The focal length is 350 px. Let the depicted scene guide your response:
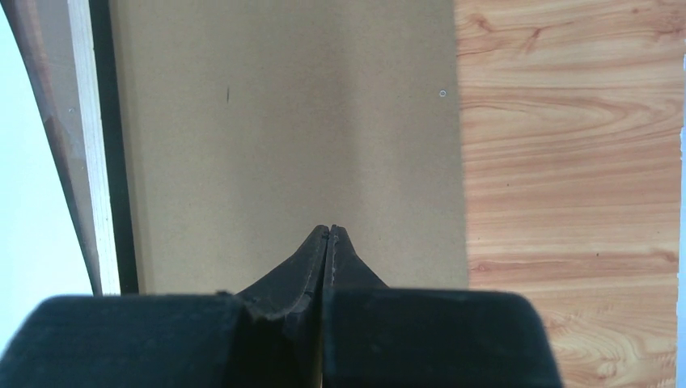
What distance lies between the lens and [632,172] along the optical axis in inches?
10.02

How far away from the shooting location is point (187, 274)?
0.918 ft

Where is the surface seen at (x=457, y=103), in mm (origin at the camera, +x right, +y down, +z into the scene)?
(86, -64, 252)

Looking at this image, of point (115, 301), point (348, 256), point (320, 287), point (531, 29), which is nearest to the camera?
point (115, 301)

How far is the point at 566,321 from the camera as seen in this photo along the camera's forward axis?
0.894ft

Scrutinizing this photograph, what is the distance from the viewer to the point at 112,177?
256 millimetres

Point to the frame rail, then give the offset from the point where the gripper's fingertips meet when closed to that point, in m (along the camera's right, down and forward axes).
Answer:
(96,162), offset (-0.171, -0.040, 0.101)

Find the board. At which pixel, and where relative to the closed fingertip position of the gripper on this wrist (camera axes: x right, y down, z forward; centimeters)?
[283,121], offset (-3.6, -7.1, 11.0)

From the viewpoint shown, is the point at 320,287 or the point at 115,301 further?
the point at 320,287

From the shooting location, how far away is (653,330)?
0.887 feet

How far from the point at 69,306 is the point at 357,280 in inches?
2.40

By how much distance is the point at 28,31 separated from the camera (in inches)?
10.32

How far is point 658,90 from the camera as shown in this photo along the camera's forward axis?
0.246 m

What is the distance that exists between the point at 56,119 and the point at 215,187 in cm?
13.8

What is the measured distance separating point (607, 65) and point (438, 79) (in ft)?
0.395

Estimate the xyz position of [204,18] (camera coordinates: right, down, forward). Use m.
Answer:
(-0.100, -0.128, 0.254)

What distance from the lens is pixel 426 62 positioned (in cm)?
24.9

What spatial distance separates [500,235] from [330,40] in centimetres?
19.5

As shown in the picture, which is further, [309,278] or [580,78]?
[580,78]
